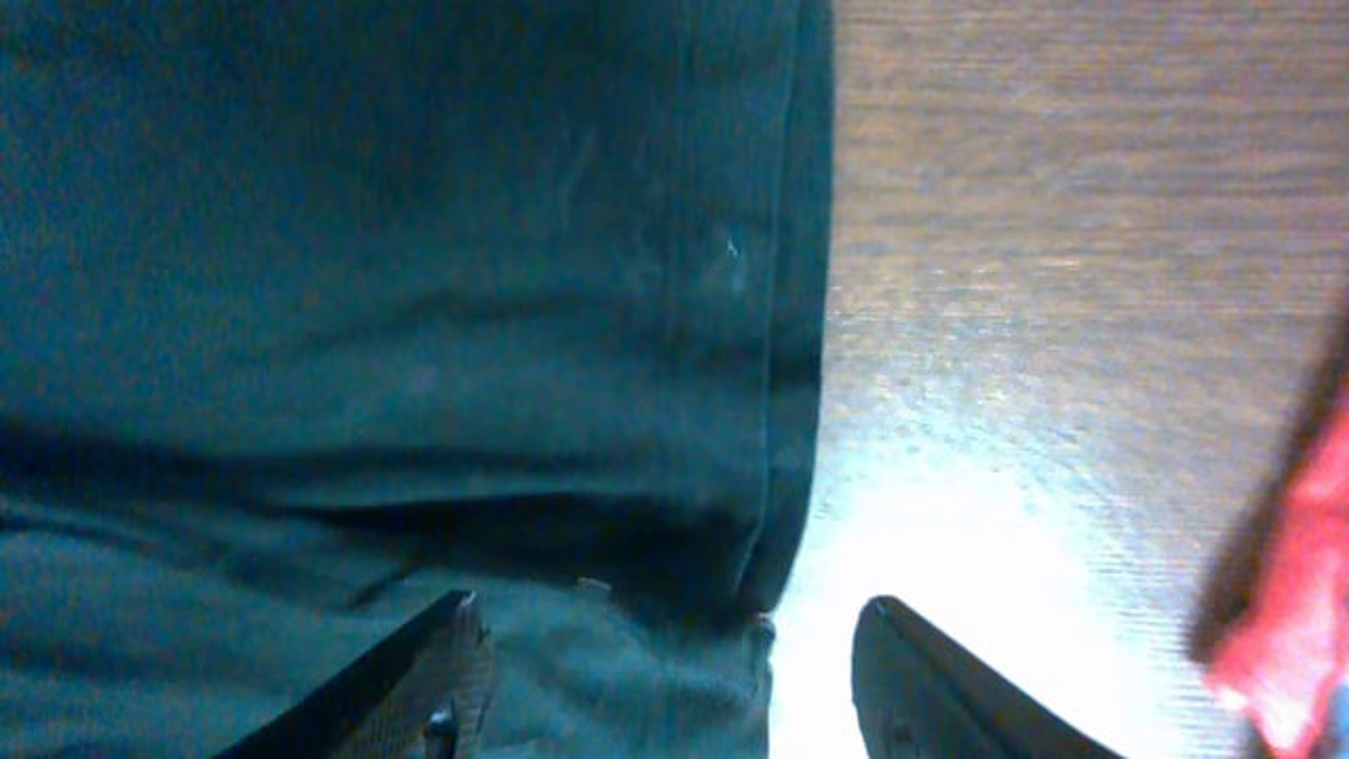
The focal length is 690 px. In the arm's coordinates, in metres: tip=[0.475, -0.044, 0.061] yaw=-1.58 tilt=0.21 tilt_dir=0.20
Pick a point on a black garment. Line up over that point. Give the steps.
Black garment: pixel (414, 235)
Spot straight below the gripper: (682, 466)
Offset right in the picture ≈ -0.060 m
Offset up in the picture ≈ 0.052 m
Picture right, in the arm's axes = (cos(yaw), sin(yaw)) = (cos(-1.58), sin(-1.58)) = (-0.009, -1.000)
Picture up, in the arm's axes = (-sin(yaw), cos(yaw)) = (1.000, -0.009)
Move = offset right × picture right + offset up × picture up = -0.060 × (-0.009, -1.000) + 0.052 × (1.000, -0.009) = (0.053, 0.060) m
Target = tip + move = (0.475, -0.044) + (0.053, 0.060) = (0.528, 0.016) m
Distance to move = √(0.053² + 0.060²) = 0.080 m
Lined up before moving (within 0.02 m)? 0.080 ≥ 0.02, so no
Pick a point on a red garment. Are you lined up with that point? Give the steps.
Red garment: pixel (1276, 673)
Spot straight below the gripper: (682, 466)
Offset right in the picture ≈ 0.134 m
Offset up in the picture ≈ -0.043 m
Picture right, in the arm's axes = (cos(yaw), sin(yaw)) = (cos(-1.58), sin(-1.58)) = (-0.009, -1.000)
Picture up, in the arm's axes = (-sin(yaw), cos(yaw)) = (1.000, -0.009)
Move = offset right × picture right + offset up × picture up = 0.134 × (-0.009, -1.000) + (-0.043) × (1.000, -0.009) = (-0.044, -0.134) m
Target = tip + move = (0.475, -0.044) + (-0.044, -0.134) = (0.431, -0.178) m
Distance to move = √((-0.044)² + (-0.134)²) = 0.141 m
Lined up (within 0.02 m)? 0.141 ≥ 0.02, so no
